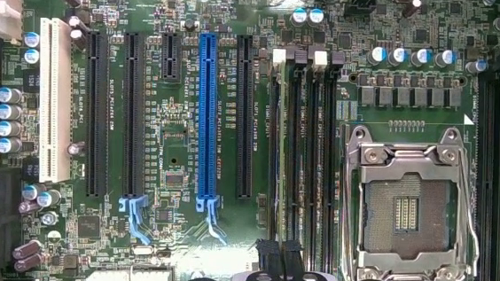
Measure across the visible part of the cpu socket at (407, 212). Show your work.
Physical size ≈ 7.7 cm
Endpoints: (343, 210), (471, 214)
Size in the image = √((471 - 343)² + (214 - 210)²) = 128 px
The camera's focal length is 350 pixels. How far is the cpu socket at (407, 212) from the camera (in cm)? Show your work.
Depth = focal length × physical size / size in the image = 350 × 7.7 / 128 = 21.1 cm
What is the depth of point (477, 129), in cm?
20.9
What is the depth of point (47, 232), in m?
0.195
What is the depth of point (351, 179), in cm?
20.2
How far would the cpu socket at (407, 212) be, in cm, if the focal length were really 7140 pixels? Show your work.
Depth = focal length × physical size / size in the image = 7140 × 7.7 / 128 = 429.5 cm
